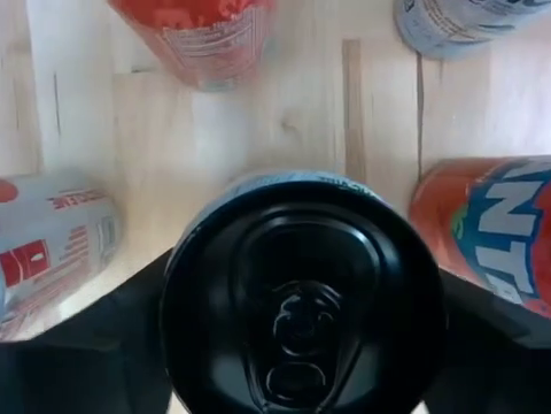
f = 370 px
Q1. What's the range from the camera to the black-topped can located at (301, 301) (centimeters)? Leave out the unit.
A1. 7.3

Q2. What's the additional depth of the spot at (61, 240) compared with the spot at (255, 285) (centimeters)? Leave out the unit.
A2. 7.4

Q3. Tell me if the spot at (218, 345) is beyond 3.6 centimeters from the camera.
A3. yes

Q4. The spot at (400, 270) — depth (centimeters)? Leave out the unit.
A4. 7.5

